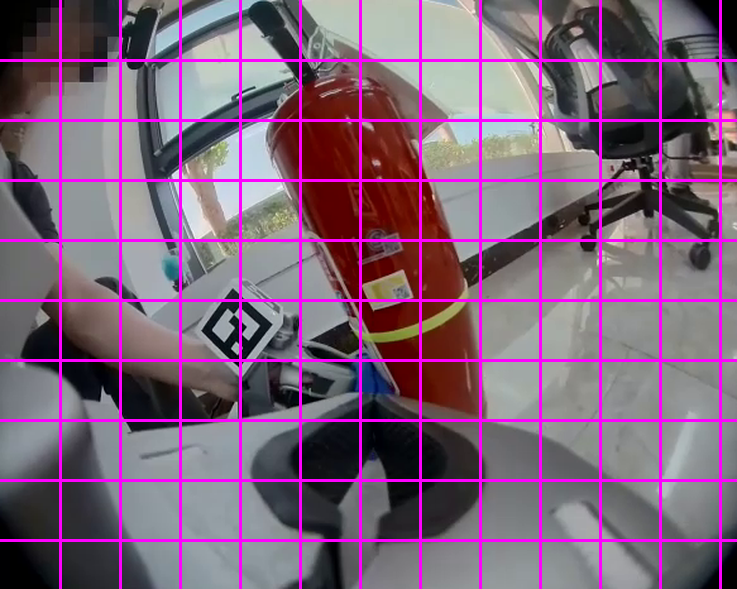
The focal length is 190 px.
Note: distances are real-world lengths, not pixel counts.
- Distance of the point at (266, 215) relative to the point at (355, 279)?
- 31.8 in
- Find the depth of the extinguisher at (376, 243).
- 5.0 in
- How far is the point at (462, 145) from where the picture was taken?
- 32.9 in
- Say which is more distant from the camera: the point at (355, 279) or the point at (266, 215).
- the point at (266, 215)
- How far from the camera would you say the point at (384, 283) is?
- 5.3 in
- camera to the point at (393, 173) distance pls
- 4.6 in
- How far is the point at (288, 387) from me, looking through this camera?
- 6.9 in
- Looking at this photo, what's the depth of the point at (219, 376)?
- 6.3 in
